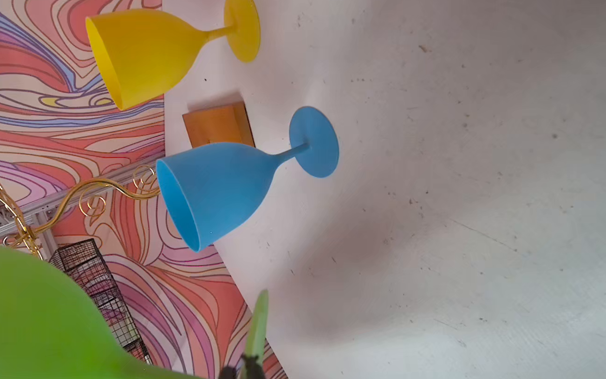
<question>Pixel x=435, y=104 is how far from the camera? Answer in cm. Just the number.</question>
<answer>24.5</answer>
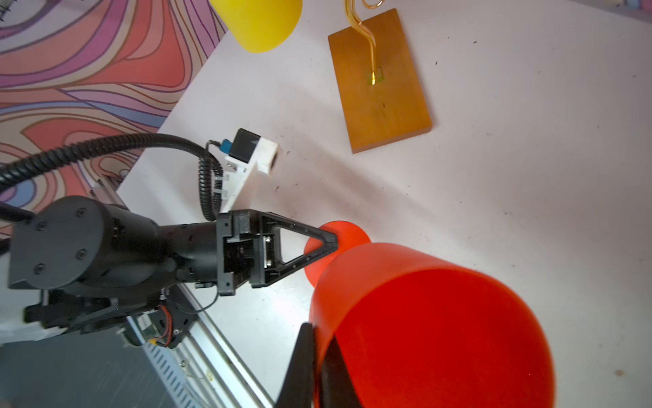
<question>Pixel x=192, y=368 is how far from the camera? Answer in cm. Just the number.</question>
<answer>38.3</answer>
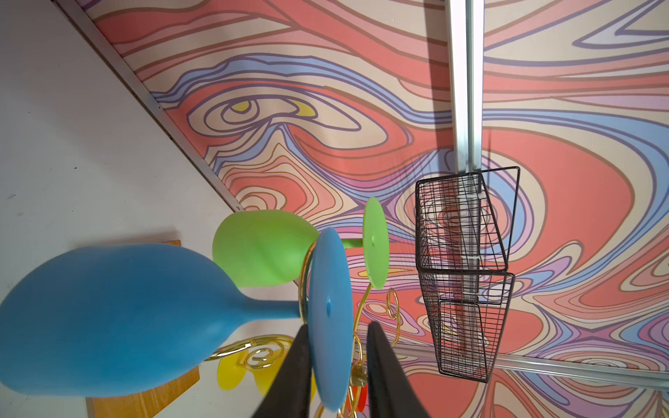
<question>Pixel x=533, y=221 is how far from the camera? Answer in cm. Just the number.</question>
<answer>43.1</answer>
